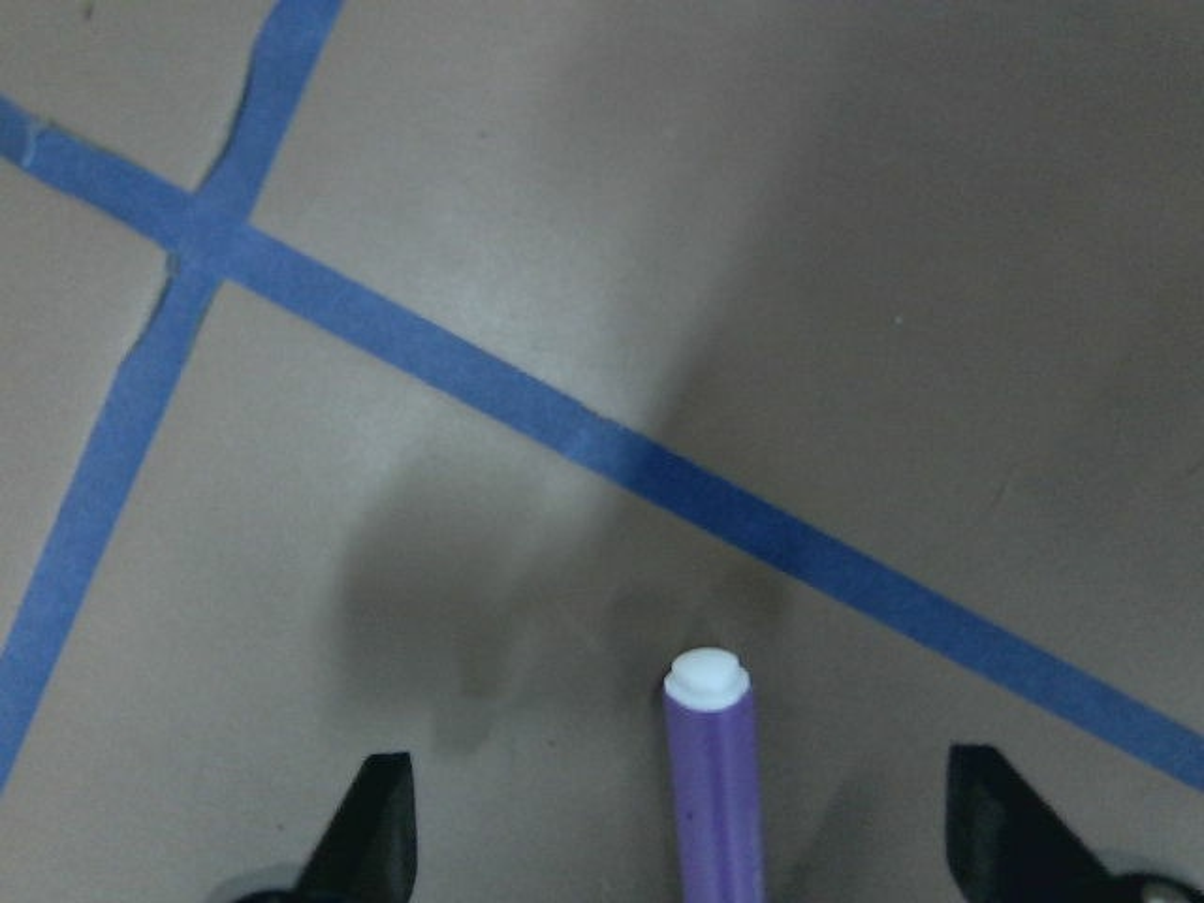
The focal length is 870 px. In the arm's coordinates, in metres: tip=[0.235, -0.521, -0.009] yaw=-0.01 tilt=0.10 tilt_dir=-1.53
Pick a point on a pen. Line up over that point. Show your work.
Pen: pixel (715, 779)
Spot straight below the gripper: (674, 767)
Offset right in the picture ≈ 0.007 m
Offset up in the picture ≈ 0.000 m
Picture right, in the arm's axes = (cos(yaw), sin(yaw)) = (cos(-0.01), sin(-0.01)) = (1.000, -0.010)
Picture up, in the arm's axes = (-sin(yaw), cos(yaw)) = (0.010, 1.000)
Move = offset right × picture right + offset up × picture up = 0.007 × (1.000, -0.010) + 0.000 × (0.010, 1.000) = (0.007, 0.000) m
Target = tip + move = (0.235, -0.521) + (0.007, 0.000) = (0.242, -0.521) m
Distance to move = √(0.007² + 0.000²) = 0.007 m
Lined up before moving (within 0.02 m)? 0.007 < 0.02, so yes
